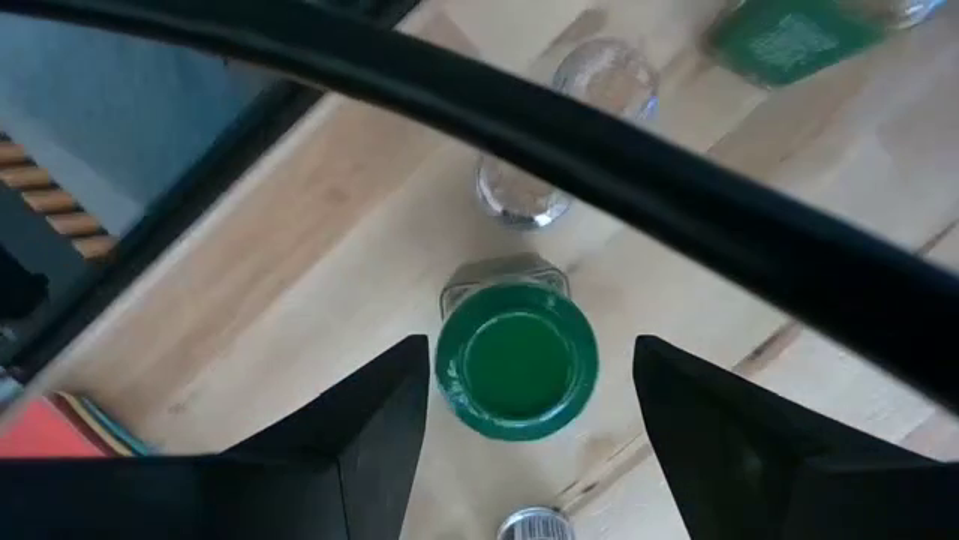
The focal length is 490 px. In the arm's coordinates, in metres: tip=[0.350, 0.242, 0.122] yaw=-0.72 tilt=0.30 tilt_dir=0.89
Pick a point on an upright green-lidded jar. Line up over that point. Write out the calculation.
Upright green-lidded jar: pixel (517, 360)
Where the gripper would land: (529, 342)
Gap right in the image ~ -0.003 m
Gap up in the image ~ -0.005 m
Image right, in the arm's axes = (cos(yaw), sin(yaw)) = (cos(-0.72), sin(-0.72)) = (0.752, -0.659)
Image up, in the arm's axes = (-sin(yaw), cos(yaw)) = (0.659, 0.752)
Move = gap right * image right + gap up * image up = -0.003 * (0.752, -0.659) + (-0.005) * (0.659, 0.752) = (-0.006, -0.002) m
Goal = tip + move = (0.350, 0.242) + (-0.006, -0.002) = (0.344, 0.240) m
Distance to move = sqrt((-0.006)**2 + (-0.002)**2) = 0.006 m
Already lined up (within 0.02 m)? 0.006 < 0.02, so yes
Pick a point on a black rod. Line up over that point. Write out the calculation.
Black rod: pixel (600, 150)
Where the gripper would land: (529, 342)
Gap right in the image ~ 0.000 m
Gap up in the image ~ 0.033 m
Image right, in the arm's axes = (cos(yaw), sin(yaw)) = (cos(-0.72), sin(-0.72)) = (0.752, -0.659)
Image up, in the arm's axes = (-sin(yaw), cos(yaw)) = (0.659, 0.752)
Move = gap right * image right + gap up * image up = 0.000 * (0.752, -0.659) + 0.033 * (0.659, 0.752) = (0.022, 0.025) m
Goal = tip + move = (0.350, 0.242) + (0.022, 0.025) = (0.372, 0.267) m
Distance to move = sqrt(0.022**2 + 0.025**2) = 0.033 m
Already lined up (within 0.02 m)? 0.033 >= 0.02, so no
